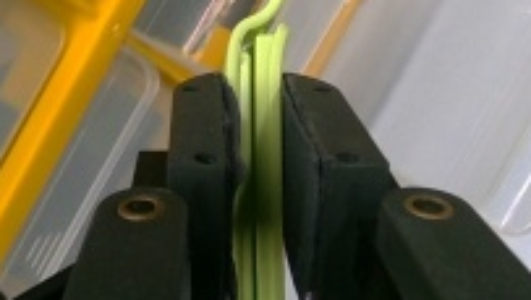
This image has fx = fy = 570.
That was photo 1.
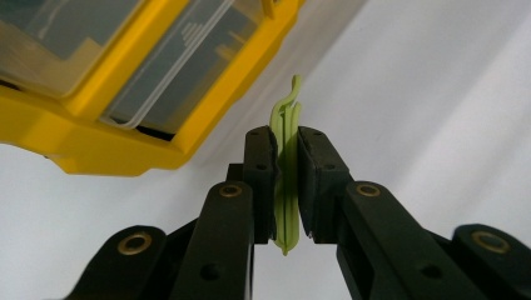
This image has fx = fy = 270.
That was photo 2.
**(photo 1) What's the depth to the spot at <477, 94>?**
319 millimeters

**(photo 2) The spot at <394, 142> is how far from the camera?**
203 millimeters

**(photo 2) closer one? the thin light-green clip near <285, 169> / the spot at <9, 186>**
The thin light-green clip near <285, 169>

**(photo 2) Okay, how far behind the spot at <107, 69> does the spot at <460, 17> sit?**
100 millimeters

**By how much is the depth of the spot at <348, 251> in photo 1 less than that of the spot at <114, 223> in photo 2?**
136 millimeters

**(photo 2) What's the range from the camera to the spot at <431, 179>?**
197 millimeters

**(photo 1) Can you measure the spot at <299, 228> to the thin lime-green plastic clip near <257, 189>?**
16 millimeters

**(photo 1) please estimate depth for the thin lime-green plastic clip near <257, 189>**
107 millimeters

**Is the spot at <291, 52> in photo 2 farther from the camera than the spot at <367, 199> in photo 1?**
Yes

